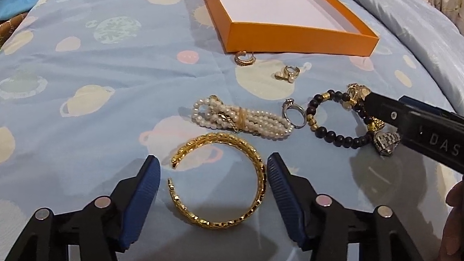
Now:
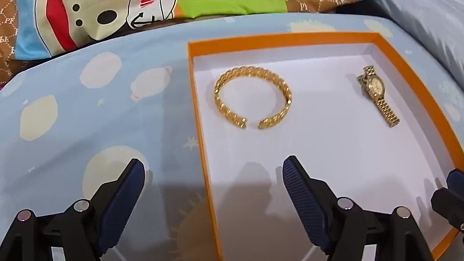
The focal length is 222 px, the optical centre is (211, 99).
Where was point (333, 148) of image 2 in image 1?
[274, 6]
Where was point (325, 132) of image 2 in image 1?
[271, 2]
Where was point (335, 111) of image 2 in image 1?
out of view
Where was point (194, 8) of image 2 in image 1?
out of view
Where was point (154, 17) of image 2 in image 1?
out of view
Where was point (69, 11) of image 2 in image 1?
out of view
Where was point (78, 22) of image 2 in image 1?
out of view
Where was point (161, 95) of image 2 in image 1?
out of view
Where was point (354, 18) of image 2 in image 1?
out of view
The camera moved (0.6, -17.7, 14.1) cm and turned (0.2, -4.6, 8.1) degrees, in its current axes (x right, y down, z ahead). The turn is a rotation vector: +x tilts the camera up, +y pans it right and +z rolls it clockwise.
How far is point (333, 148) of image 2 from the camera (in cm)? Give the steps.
In image 1: (274, 6)
Lens distortion: too large to triangulate
Depth by eye ≈ 13.8 cm
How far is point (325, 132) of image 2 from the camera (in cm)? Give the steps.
In image 1: (271, 2)
Lens distortion: too large to triangulate
Depth by eye ≈ 14.7 cm
